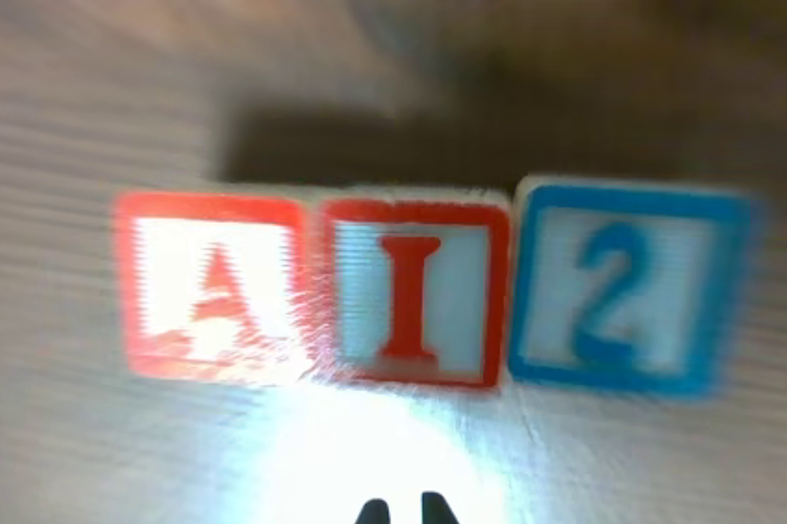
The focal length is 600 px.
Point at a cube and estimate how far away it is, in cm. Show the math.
Position in the image: (630, 249)
Edge pixels: (516, 278), (735, 296)
Apparent span = √((735 − 516)² + (296 − 278)²) = 220 px
Actual span ≈ 2.9 cm
Depth = focal length × actual span / apparent span = 600 × 2.9 / 220 = 7.9 cm
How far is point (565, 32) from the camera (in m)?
0.100
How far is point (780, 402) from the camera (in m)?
0.111
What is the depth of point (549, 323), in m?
0.083
